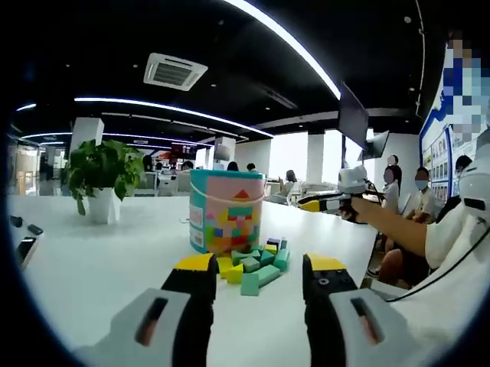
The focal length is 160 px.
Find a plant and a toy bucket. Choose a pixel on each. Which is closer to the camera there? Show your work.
Plant: at (121, 176), depth ≈ 38.4 cm
Toy bucket: at (225, 208), depth ≈ 33.9 cm
Comparison: 33.9 < 38.4
Closer to the camera: toy bucket
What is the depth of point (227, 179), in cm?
33.4
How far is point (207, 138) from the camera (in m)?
6.299
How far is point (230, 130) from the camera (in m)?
5.987
